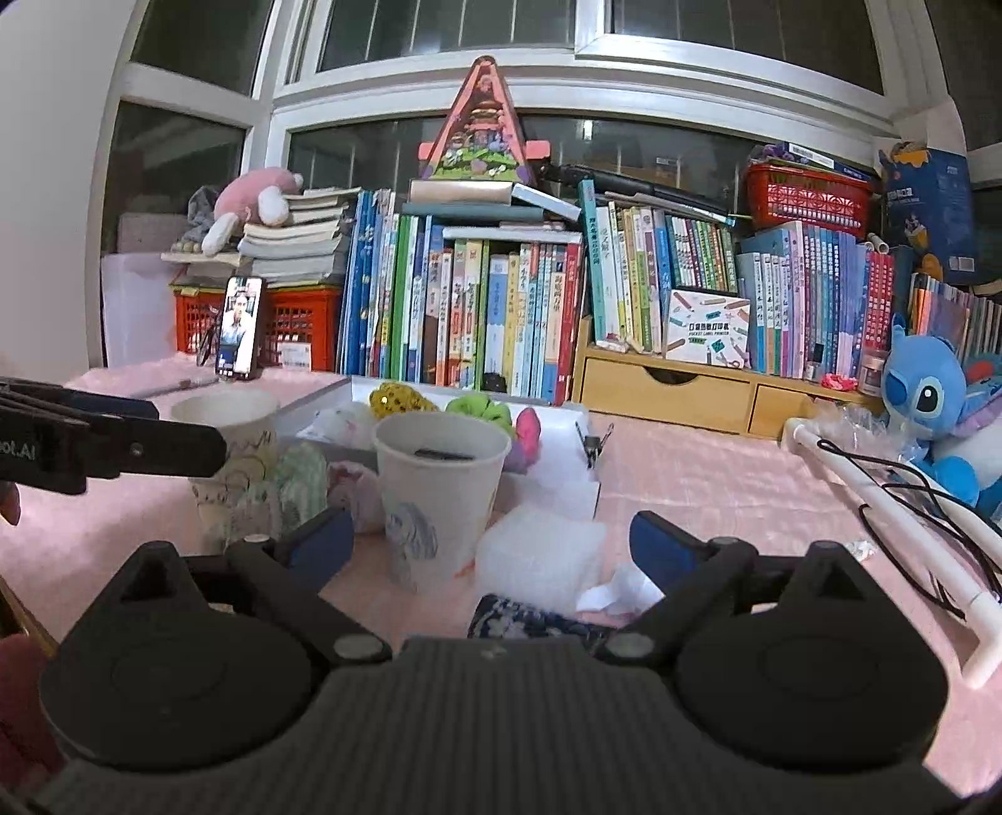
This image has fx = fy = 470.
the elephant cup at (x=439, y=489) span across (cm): 6.0
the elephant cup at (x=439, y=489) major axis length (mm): 99
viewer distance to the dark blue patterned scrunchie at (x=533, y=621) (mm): 195
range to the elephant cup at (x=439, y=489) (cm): 22.3
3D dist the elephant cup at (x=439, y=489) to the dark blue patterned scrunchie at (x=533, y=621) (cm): 7.8
